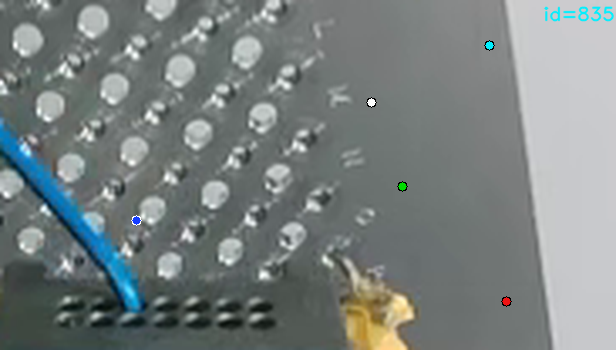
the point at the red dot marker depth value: 37 centimeters.
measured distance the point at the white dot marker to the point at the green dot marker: 3 centimeters.
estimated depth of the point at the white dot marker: 34 centimeters.
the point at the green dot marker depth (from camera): 35 centimeters.
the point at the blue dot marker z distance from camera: 34 centimeters.
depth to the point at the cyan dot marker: 34 centimeters.
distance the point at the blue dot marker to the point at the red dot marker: 14 centimeters.
